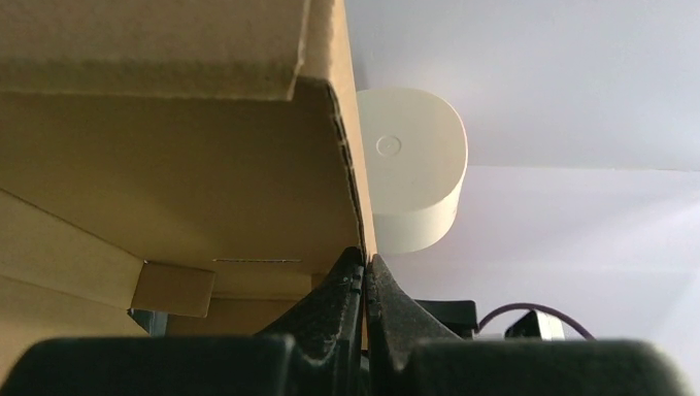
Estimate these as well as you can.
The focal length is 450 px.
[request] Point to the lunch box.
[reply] I can't tell, because I don't see any lunch box.
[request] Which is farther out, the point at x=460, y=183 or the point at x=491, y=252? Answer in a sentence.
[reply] Of the point at x=460, y=183 and the point at x=491, y=252, the camera is farther from the point at x=491, y=252.
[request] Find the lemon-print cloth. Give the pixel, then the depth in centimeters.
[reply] This photo doesn't show any lemon-print cloth.
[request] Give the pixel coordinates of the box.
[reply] x=177, y=174
